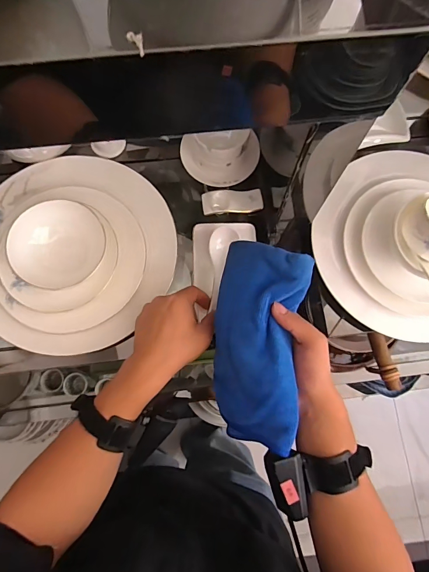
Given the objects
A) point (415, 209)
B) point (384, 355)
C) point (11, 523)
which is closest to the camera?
point (11, 523)

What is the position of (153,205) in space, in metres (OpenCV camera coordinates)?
(-0.085, -0.111, 0.478)

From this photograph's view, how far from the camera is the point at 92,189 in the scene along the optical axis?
494 millimetres

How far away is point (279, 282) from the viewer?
1.118 feet

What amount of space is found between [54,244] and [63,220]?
3.4 cm

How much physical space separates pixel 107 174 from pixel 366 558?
1.779 ft

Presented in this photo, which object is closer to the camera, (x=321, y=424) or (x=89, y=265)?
(x=321, y=424)

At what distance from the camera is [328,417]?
348 mm

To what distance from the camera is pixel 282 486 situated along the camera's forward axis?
1.115 feet

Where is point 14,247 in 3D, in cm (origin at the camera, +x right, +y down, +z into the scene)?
(-23.3, -4.5, 40.2)

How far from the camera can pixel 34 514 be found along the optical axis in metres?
0.322

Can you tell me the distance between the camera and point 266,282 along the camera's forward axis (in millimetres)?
346

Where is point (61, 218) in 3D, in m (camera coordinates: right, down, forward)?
(-0.191, -0.085, 0.431)

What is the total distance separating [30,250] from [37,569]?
1.034ft

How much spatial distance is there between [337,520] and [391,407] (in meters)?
1.248

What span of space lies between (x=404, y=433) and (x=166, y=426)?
137.1 cm

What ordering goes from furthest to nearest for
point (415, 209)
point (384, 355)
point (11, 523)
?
point (384, 355), point (415, 209), point (11, 523)

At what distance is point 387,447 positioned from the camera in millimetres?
1456

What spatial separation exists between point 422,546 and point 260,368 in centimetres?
157.3

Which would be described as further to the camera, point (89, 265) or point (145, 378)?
point (89, 265)

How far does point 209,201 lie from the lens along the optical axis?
477 mm

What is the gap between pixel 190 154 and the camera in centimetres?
49.7

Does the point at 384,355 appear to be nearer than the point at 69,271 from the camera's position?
No
